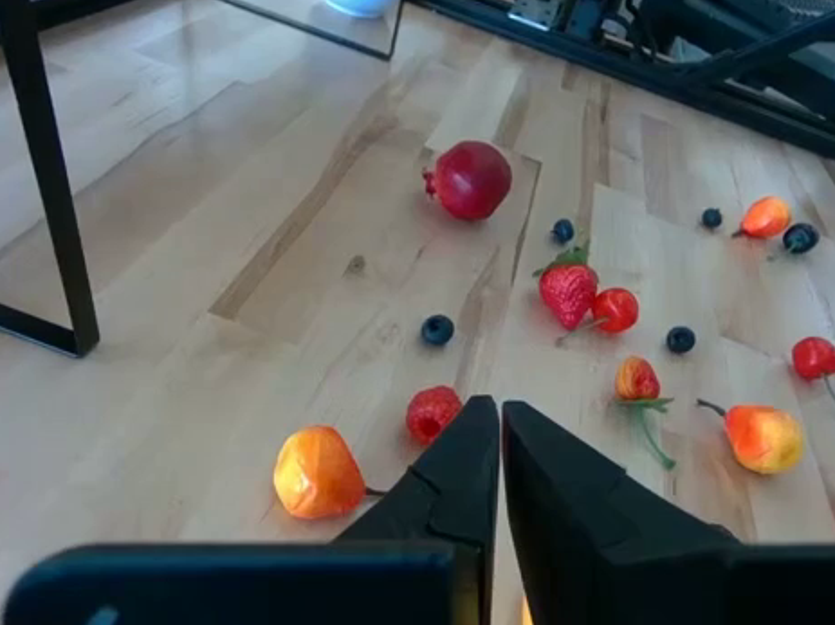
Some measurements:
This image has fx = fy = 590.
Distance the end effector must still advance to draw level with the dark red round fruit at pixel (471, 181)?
Around 10.7 inches to go.
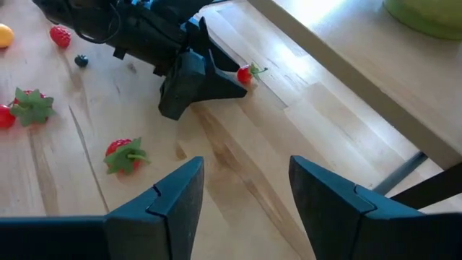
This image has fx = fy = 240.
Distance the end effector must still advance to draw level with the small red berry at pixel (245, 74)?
Around 8.7 inches to go.
